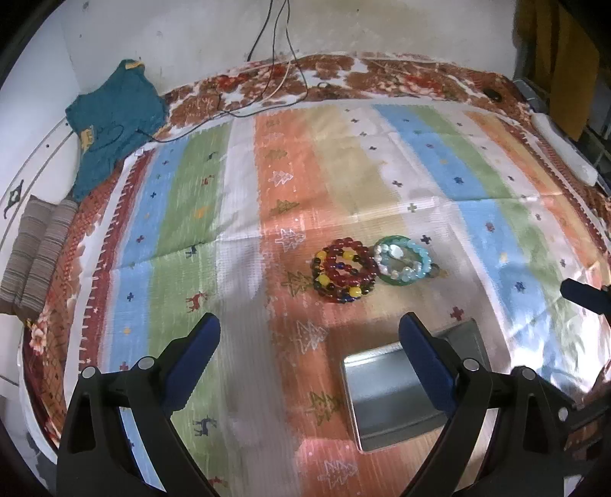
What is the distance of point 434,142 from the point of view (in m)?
0.44

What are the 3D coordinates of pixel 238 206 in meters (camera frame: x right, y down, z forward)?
(-0.115, -0.074, 0.361)

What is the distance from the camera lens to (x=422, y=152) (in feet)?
1.36

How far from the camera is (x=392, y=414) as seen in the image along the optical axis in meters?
0.19

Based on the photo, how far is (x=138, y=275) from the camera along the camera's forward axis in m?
0.30

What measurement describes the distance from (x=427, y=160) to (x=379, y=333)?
1.146ft

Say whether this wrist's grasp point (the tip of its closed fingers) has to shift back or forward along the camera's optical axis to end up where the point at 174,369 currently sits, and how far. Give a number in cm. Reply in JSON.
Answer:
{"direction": "back", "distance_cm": 6.3}

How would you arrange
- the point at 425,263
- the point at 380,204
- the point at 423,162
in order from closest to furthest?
1. the point at 425,263
2. the point at 380,204
3. the point at 423,162

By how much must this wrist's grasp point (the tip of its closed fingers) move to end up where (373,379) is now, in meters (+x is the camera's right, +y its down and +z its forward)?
(0.068, 0.100, 0.087)

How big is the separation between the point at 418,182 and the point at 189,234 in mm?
392

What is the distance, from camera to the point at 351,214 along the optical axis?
33.9cm

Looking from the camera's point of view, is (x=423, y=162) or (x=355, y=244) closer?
(x=355, y=244)

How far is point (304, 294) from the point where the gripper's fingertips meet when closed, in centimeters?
14.9

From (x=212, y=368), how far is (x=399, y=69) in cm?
100.2

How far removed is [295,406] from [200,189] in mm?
384

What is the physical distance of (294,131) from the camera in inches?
18.31

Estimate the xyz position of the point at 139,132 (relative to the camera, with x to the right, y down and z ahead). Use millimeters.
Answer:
(-541, -379, 527)

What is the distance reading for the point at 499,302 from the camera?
24.4cm

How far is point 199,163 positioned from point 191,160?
1.46 inches

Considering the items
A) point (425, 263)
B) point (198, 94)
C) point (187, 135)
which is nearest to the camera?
point (425, 263)

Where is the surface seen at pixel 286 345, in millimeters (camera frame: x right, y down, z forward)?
(-25, 102, 242)

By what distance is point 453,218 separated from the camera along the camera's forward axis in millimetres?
319

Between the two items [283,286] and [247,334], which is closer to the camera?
[247,334]

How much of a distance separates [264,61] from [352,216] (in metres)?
0.78

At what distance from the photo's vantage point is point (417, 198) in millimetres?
341

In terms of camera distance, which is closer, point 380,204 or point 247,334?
point 247,334

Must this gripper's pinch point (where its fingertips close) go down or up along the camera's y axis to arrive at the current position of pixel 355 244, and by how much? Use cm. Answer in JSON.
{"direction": "up", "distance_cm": 4.6}
